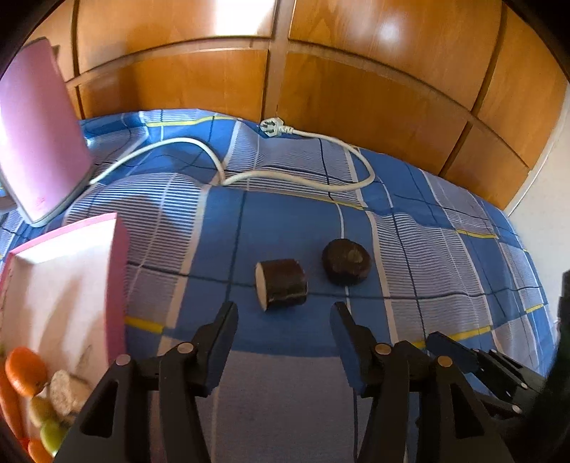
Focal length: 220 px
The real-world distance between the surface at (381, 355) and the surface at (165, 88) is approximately 0.40 m.
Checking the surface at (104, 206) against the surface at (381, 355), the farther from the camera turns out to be the surface at (104, 206).
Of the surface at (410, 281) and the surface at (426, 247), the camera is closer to the surface at (410, 281).
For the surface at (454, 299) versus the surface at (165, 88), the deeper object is the surface at (165, 88).
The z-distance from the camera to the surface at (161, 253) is 0.16 m.
